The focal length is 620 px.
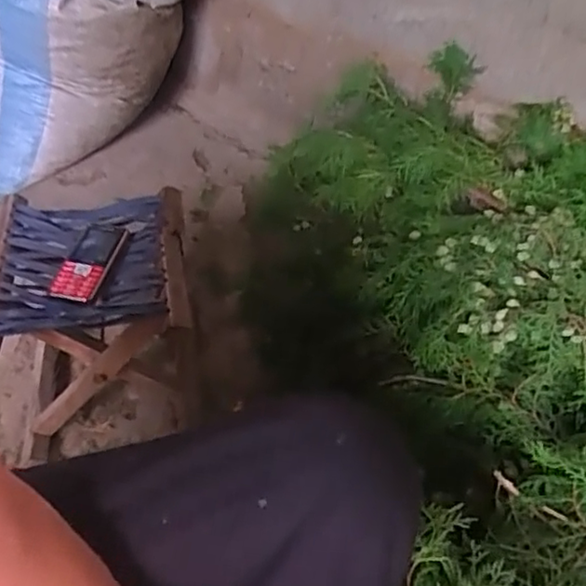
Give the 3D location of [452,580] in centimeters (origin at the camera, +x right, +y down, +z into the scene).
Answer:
(12.2, 22.0, 47.5)

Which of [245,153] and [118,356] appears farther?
[245,153]

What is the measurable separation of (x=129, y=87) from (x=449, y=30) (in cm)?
58.3

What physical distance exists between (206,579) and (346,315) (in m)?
0.58

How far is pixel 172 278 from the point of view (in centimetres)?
73.7

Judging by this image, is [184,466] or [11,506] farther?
[184,466]

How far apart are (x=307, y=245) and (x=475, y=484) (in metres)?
0.53

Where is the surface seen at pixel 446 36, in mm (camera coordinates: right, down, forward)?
(264, -441, 1069)

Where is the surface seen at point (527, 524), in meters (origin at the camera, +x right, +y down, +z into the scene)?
(0.224, 0.220, 0.591)

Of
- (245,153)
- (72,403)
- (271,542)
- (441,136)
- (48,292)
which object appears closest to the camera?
(271,542)

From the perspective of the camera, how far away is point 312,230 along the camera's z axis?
113.8cm

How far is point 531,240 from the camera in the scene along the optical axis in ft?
2.45

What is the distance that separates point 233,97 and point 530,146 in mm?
615

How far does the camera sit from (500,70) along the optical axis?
103.1cm

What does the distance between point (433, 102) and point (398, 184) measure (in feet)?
0.73

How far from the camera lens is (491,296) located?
2.325ft

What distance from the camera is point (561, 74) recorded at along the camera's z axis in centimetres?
97.1

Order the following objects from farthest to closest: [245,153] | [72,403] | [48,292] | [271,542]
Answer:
[245,153], [72,403], [48,292], [271,542]

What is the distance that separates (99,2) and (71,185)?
1.131 feet

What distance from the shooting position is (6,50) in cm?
106.7

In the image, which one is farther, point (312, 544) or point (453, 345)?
point (453, 345)

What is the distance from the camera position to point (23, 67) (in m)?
1.08

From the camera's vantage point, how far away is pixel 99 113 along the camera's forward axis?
116.8 centimetres
